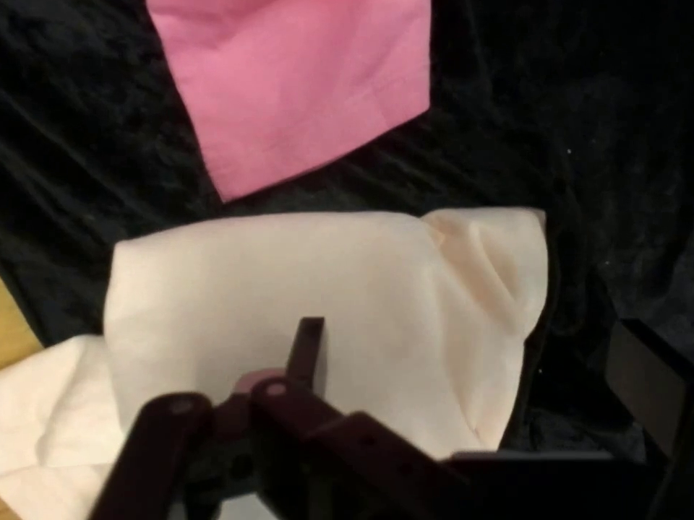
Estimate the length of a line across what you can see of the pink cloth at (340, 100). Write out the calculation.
Real size ≈ 9.0 cm
Opposite edges: (183, 100), (428, 100)
Apparent size = 428 − 183 = 245 px
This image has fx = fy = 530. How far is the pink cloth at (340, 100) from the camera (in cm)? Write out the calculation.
Depth = focal length × real size ÷ apparent size = 530 × 9.0 ÷ 245 = 19.5 cm
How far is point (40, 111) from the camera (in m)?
0.195
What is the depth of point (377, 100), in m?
0.193
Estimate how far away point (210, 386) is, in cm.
16.5
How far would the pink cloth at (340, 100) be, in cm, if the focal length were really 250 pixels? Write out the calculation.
Depth = focal length × real size ÷ apparent size = 250 × 9.0 ÷ 245 = 9.2 cm
